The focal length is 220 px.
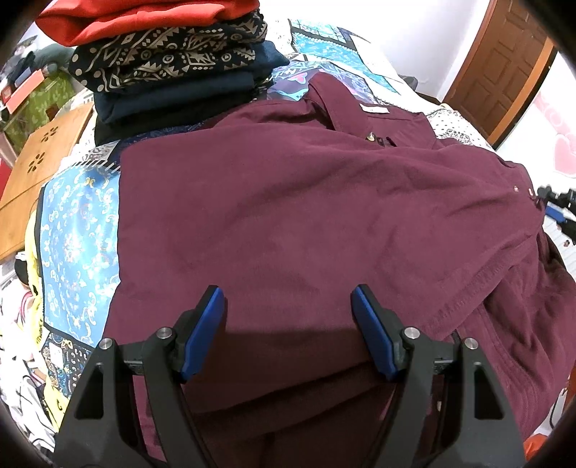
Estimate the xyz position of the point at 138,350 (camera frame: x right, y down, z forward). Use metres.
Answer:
(-0.059, 0.046, 0.063)

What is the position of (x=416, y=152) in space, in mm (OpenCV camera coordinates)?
(135, -84, 195)

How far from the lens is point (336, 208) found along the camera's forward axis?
14.4cm

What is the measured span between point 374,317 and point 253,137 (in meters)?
0.173

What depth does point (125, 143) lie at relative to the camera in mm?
207

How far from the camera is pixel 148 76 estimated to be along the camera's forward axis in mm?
147

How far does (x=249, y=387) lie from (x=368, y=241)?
11.0 centimetres

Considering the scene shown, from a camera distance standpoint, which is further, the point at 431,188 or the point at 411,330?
the point at 431,188

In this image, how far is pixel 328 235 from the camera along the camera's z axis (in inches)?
5.31

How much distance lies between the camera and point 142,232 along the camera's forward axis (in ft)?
0.512

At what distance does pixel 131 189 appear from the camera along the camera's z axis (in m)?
0.166

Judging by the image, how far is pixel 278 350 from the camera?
10.5cm

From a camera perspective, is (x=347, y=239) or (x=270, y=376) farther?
(x=347, y=239)

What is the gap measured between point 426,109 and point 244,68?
0.411 metres

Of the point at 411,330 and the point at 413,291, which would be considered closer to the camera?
the point at 411,330

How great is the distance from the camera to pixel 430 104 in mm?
385

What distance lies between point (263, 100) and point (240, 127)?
6.1 cm

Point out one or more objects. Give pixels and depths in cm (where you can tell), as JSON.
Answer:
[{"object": "large maroon polo shirt", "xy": [295, 201], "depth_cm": 14.6}, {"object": "wooden board", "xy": [47, 161]}]
